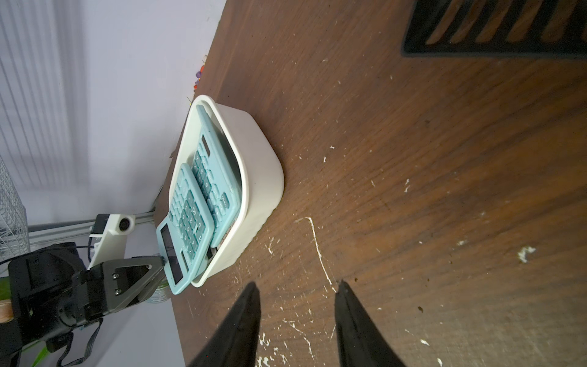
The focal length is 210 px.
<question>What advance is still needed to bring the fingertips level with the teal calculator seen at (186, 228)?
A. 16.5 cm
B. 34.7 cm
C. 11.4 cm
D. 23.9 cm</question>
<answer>A. 16.5 cm</answer>
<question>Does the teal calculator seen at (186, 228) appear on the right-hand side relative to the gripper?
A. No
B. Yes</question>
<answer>A. No</answer>
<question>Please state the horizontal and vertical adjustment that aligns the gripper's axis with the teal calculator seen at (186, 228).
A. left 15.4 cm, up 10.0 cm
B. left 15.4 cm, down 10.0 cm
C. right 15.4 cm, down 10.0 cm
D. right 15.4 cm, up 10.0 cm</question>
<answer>B. left 15.4 cm, down 10.0 cm</answer>
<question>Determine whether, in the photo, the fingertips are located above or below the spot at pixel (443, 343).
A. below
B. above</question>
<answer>B. above</answer>
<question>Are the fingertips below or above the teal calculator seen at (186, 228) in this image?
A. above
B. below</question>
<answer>B. below</answer>
